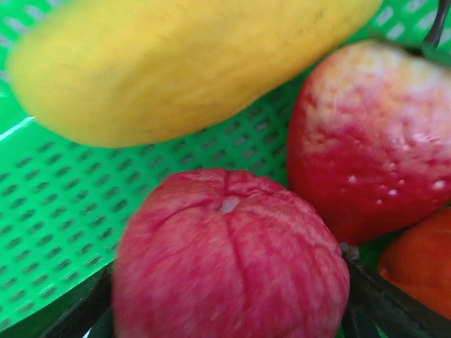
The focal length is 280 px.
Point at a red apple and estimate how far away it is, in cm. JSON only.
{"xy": [229, 260], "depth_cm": 6.3}
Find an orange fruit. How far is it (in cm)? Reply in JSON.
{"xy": [419, 267], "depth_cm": 8.5}
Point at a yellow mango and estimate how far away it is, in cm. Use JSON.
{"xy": [183, 63], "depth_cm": 7.1}
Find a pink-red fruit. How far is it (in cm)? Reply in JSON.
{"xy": [366, 140], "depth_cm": 7.6}
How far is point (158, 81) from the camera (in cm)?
7.2
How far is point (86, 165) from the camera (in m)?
0.118
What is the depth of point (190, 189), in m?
0.081
